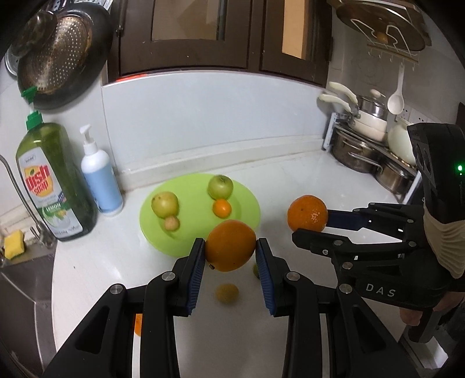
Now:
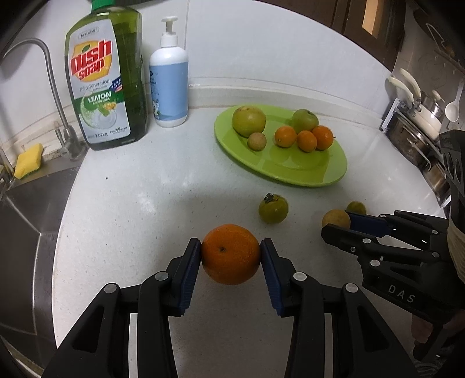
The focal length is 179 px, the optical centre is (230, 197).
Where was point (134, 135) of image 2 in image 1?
[87, 228]
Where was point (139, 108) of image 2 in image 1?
[84, 209]
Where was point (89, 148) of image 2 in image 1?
[58, 240]
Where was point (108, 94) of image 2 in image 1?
[58, 204]
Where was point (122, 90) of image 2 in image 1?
[67, 201]
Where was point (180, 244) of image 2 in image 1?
hidden
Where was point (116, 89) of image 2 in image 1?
[62, 200]
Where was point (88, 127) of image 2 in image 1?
[52, 227]
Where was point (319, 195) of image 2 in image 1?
hidden
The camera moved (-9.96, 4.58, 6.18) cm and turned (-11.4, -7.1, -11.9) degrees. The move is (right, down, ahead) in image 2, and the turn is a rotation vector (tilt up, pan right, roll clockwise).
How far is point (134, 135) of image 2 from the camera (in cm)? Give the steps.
In image 1: (87, 228)
Lens distortion: too large to triangulate
Estimated depth ≈ 23.2 cm
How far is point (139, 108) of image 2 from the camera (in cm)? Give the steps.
In image 1: (84, 209)
Lens distortion: too large to triangulate
Estimated depth ≈ 21.3 cm
